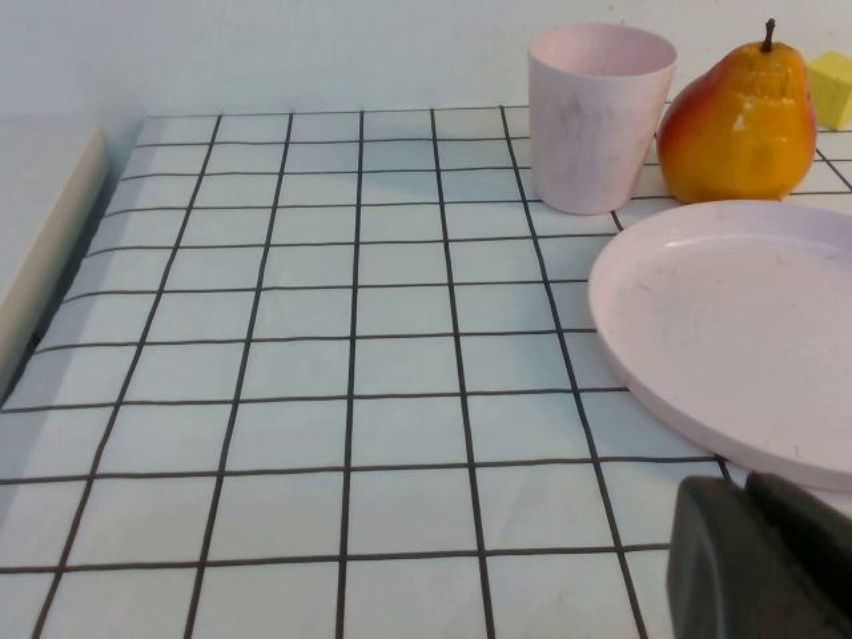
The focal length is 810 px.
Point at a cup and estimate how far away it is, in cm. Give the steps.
Pixel: (619, 100)
Endpoints: (530, 119), (659, 119)
Apparent size = 659 − 530 = 129 px
Real size ≈ 6.8 cm
Depth = focal length × real size ÷ apparent size = 810 × 6.8 ÷ 129 = 42.7 cm
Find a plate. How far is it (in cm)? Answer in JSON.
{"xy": [720, 300], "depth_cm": 39.1}
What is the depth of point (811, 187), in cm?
49.0
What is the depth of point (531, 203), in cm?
46.8
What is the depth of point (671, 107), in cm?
46.1
